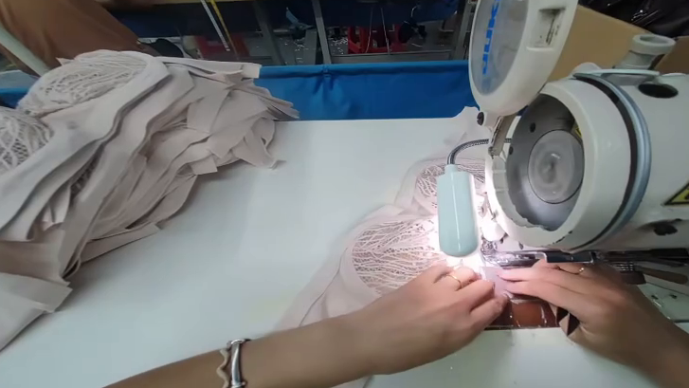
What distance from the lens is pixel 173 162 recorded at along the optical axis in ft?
1.240

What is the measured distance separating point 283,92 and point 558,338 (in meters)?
0.765

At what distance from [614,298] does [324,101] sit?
71.9cm

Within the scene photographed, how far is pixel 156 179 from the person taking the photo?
0.371m

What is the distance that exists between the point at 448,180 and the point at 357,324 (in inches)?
6.24

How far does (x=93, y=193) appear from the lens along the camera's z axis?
0.975 ft

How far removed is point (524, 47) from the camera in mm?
127

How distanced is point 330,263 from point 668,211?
0.277 meters

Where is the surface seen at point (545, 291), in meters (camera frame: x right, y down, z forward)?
(0.168, 0.109, 0.227)

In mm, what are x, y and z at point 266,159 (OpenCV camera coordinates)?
(-106, -63, 443)

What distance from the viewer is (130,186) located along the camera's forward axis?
34.5 centimetres

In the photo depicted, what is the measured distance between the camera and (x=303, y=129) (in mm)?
493

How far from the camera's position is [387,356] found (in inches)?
8.00

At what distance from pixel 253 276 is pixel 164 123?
24.1 centimetres

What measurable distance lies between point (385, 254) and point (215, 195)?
0.823ft

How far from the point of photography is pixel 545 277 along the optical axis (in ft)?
0.769

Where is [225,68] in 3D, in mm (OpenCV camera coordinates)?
(-161, -231, 447)

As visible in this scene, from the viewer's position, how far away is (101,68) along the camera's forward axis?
34.4 centimetres
